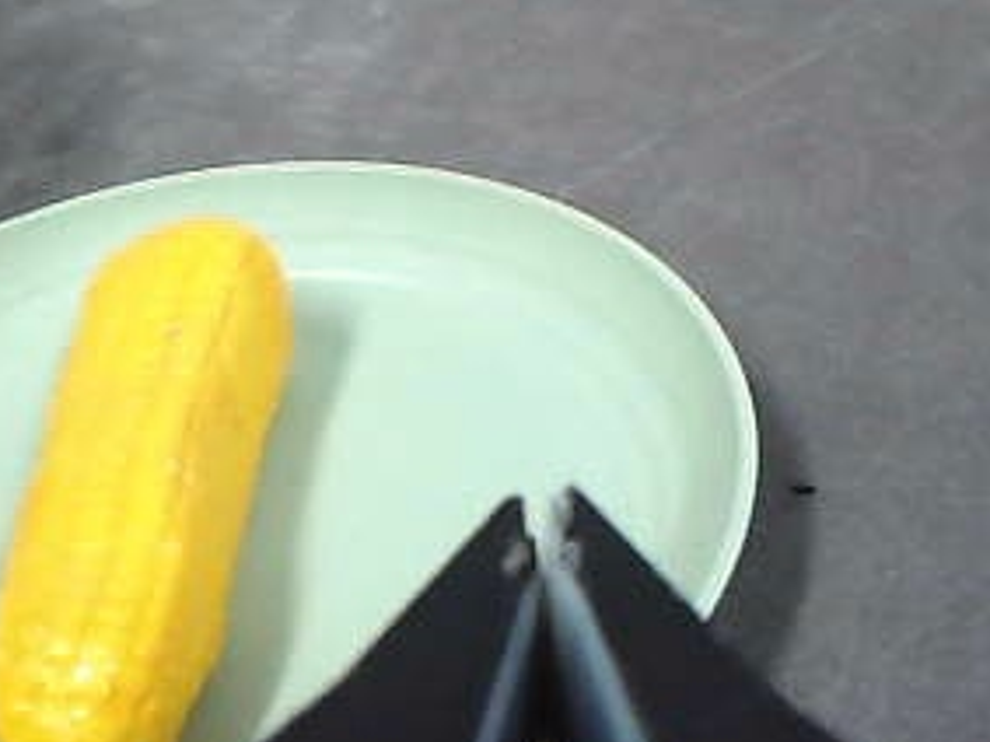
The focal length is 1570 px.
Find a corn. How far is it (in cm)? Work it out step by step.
Pixel: (110, 617)
Opposite edges: (33, 486), (244, 536)
Span in pixels = √((244 - 33)² + (536 - 486)²) = 217 px
Physical span ≈ 3.6 cm
Distance from the camera = focal length · physical span / span in pixels = 1570 · 3.6 / 217 = 26.0 cm
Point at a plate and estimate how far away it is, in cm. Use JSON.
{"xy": [491, 348], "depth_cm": 34.1}
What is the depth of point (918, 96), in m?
0.44
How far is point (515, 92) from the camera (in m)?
0.45
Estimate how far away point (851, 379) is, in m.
0.34
